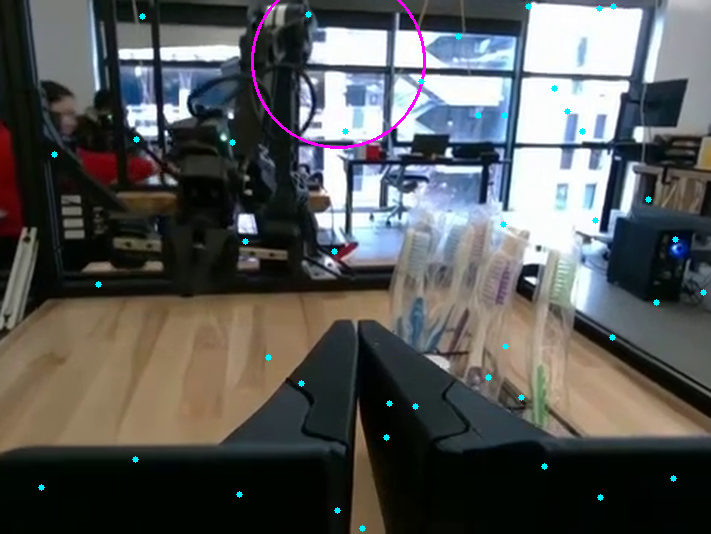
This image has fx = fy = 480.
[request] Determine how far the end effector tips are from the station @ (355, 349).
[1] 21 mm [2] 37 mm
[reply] 1
